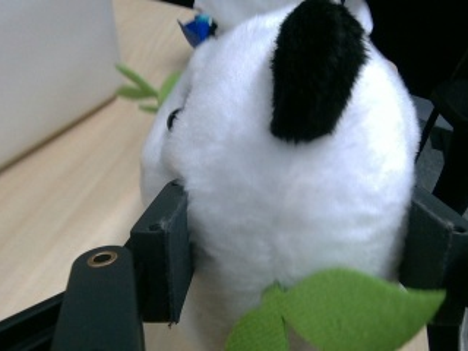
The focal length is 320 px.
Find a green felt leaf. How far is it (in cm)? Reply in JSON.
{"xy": [332, 307], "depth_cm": 7.3}
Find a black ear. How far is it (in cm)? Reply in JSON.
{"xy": [313, 69], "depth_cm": 7.2}
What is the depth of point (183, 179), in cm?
9.3
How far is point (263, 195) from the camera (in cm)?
8.3
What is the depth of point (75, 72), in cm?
28.5
